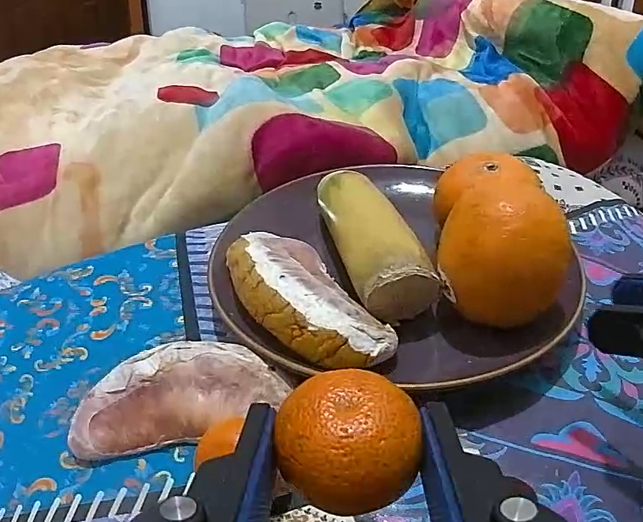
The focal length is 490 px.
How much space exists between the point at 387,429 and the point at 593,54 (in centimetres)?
69.0

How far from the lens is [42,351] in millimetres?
226

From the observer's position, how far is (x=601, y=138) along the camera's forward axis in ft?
1.86

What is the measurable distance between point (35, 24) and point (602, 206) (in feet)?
8.74

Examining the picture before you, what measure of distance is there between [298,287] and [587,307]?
0.16 m

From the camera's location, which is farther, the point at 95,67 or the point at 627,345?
the point at 95,67

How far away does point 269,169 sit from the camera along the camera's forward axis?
1.492 feet

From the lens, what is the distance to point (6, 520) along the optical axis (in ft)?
0.48

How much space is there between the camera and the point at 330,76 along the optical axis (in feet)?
2.14

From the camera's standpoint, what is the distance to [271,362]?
0.19m

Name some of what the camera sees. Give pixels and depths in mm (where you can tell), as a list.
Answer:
- patterned cloth (34,339): 234 mm
- dark plate (428,355): 202 mm
- colourful blanket (271,102): 487 mm
- small mandarin (219,441)
- pomelo wedge (306,300): 190 mm

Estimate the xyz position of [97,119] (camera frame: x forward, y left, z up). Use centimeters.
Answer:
(52.6, 27.1, 17.4)

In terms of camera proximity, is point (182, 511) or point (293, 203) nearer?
point (182, 511)

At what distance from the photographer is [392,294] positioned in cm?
20.5

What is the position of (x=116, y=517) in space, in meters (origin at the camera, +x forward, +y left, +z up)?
(0.154, 0.080, -0.095)

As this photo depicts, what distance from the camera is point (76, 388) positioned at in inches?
8.15

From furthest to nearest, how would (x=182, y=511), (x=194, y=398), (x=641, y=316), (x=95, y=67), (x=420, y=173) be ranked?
(x=95, y=67)
(x=420, y=173)
(x=194, y=398)
(x=641, y=316)
(x=182, y=511)

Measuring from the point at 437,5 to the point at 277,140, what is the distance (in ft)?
2.07
